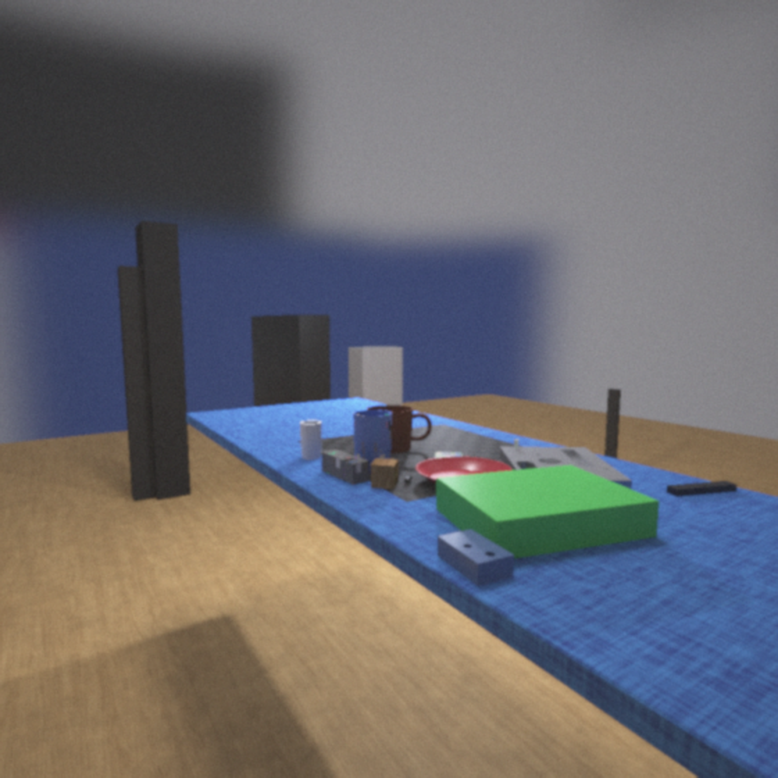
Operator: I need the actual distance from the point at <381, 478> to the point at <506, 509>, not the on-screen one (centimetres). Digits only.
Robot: 26.9
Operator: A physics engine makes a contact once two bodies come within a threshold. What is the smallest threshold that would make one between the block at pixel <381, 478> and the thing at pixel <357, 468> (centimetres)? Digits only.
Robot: 1.1
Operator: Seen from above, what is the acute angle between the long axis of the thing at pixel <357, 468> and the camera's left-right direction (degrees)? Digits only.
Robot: 53
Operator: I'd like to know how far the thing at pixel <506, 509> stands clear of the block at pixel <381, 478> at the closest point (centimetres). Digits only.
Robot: 10.8
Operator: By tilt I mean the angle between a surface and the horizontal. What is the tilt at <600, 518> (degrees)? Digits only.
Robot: 90
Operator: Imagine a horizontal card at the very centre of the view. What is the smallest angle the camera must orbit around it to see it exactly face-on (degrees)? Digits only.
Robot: 83
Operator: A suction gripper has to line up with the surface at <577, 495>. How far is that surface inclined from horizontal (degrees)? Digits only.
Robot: 0
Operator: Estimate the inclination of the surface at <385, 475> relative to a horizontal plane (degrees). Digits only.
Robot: 90
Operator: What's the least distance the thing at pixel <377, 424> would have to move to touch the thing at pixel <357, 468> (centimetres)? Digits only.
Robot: 1.4
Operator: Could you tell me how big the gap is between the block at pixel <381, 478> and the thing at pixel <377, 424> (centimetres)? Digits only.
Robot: 3.5
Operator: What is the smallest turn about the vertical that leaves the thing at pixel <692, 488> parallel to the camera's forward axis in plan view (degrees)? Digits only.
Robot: 77
